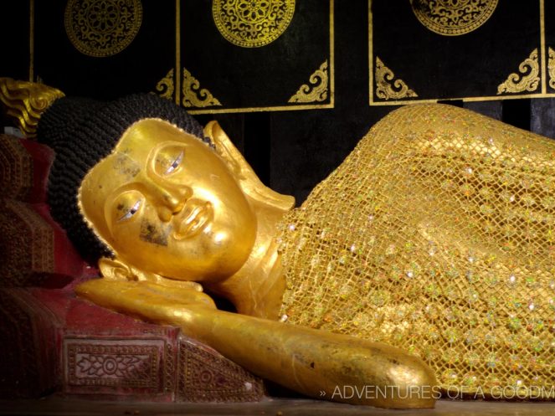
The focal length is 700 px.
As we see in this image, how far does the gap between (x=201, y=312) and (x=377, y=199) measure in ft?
2.66

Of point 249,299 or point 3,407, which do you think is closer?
point 3,407

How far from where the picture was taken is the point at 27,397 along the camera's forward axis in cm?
243

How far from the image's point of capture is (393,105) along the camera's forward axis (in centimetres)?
360

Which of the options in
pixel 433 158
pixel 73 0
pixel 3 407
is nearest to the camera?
pixel 3 407

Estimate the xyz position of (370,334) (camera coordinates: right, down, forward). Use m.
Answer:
(0.33, 0.45, 2.52)

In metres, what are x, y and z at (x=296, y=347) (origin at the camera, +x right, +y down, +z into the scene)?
(0.06, 0.45, 2.26)

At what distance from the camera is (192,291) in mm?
2700

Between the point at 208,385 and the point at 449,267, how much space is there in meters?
0.94

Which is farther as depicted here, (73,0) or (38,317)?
(73,0)

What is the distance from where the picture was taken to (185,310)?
8.22 ft

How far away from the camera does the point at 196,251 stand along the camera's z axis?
8.79ft

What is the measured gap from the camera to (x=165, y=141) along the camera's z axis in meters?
2.82

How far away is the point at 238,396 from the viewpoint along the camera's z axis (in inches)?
95.7

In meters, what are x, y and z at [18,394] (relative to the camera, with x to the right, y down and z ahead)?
(-0.89, 0.64, 2.44)

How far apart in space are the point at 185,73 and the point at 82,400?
1.96 metres

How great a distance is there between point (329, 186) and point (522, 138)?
799 mm

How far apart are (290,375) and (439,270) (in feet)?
2.15

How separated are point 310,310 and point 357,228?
0.36 metres

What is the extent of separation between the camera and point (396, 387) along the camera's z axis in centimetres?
210

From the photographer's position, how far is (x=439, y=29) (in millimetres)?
3559

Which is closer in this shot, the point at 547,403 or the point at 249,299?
the point at 547,403

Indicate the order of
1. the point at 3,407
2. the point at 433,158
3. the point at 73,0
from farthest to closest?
the point at 73,0 → the point at 433,158 → the point at 3,407
